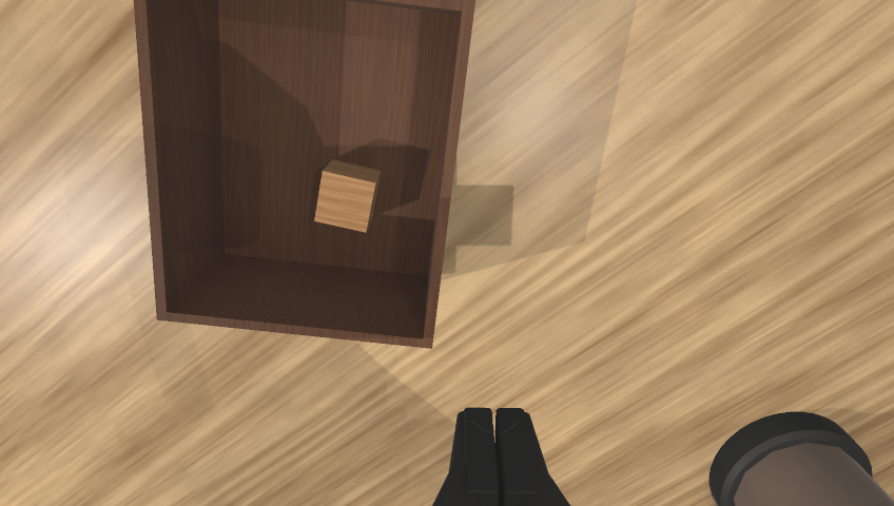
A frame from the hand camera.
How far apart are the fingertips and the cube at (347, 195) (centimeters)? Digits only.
15.0
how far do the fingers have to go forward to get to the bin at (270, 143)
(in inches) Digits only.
6.2
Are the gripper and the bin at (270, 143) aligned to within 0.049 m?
No
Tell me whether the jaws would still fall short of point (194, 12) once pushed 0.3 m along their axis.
No
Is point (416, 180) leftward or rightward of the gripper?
left
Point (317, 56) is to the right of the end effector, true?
No
